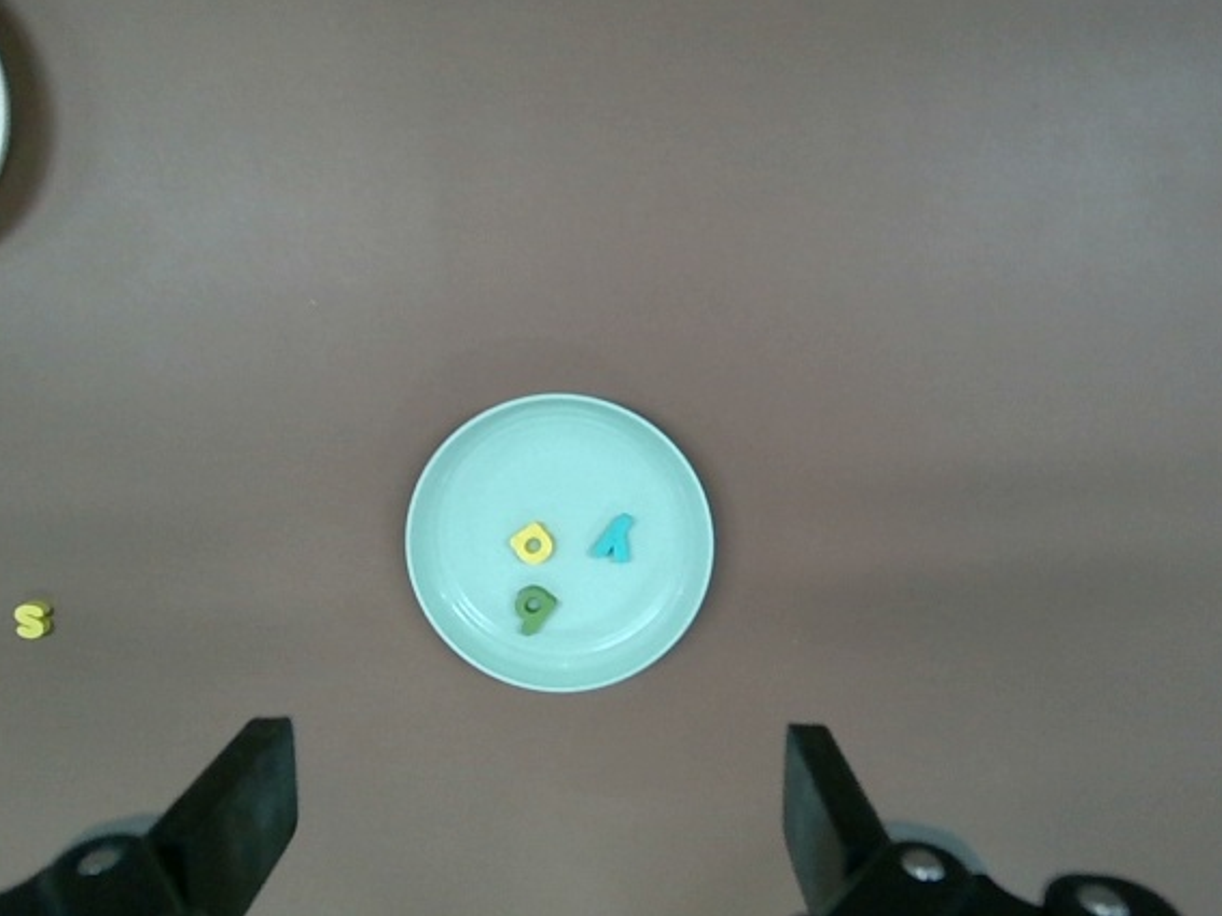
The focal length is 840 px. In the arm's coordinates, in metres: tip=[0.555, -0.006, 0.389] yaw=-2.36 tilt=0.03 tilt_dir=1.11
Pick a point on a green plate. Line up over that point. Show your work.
Green plate: pixel (561, 462)
Going straight down, the gripper lands at: (598, 455)
Gap right in the picture ~ -0.024 m
Gap up in the picture ~ -0.004 m
Picture right, in the arm's axes = (cos(yaw), sin(yaw)) = (cos(-2.36), sin(-2.36)) = (-0.710, -0.704)
Picture up, in the arm's axes = (-sin(yaw), cos(yaw)) = (0.704, -0.710)
Move = gap right * picture right + gap up * picture up = -0.024 * (-0.710, -0.704) + (-0.004) * (0.704, -0.710) = (0.014, 0.020) m
Goal = tip + move = (0.555, -0.006) + (0.014, 0.020) = (0.569, 0.014) m
Distance to move = sqrt(0.014**2 + 0.020**2) = 0.024 m
Lined up before moving (within 0.02 m)? 0.024 >= 0.02, so no
